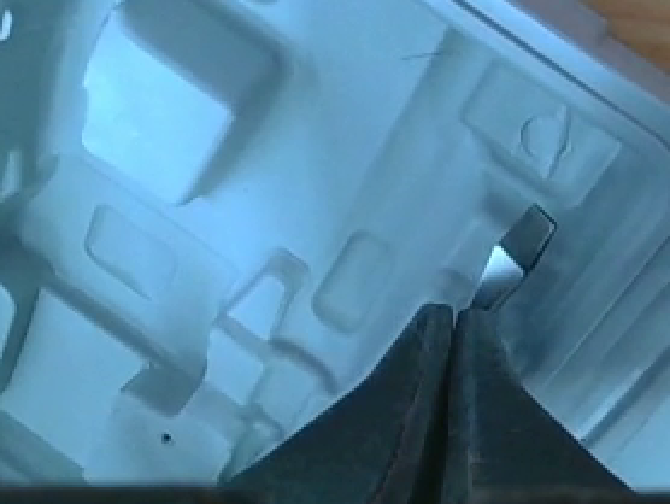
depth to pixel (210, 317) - 7.8 inches
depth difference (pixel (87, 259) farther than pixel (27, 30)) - 1.4 inches
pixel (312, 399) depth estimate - 7.5 inches
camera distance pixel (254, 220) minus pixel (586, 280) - 1.8 inches
